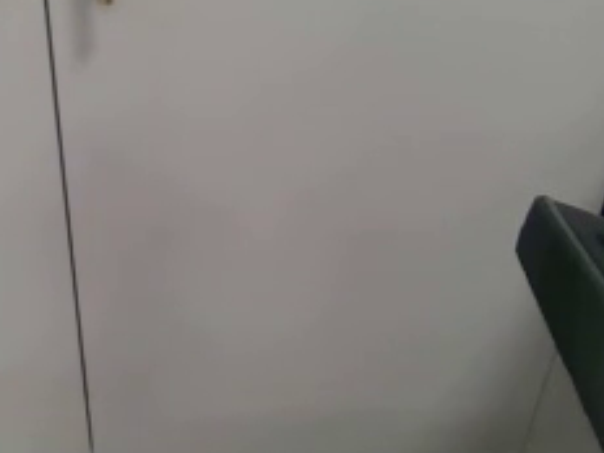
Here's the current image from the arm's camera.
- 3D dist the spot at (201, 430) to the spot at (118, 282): 18.9 centimetres
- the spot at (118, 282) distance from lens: 67.0 centimetres
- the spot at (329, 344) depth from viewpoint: 74.0 centimetres
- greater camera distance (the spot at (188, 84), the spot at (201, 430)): the spot at (201, 430)
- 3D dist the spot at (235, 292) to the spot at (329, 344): 10.2 centimetres
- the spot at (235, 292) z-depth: 69.2 centimetres
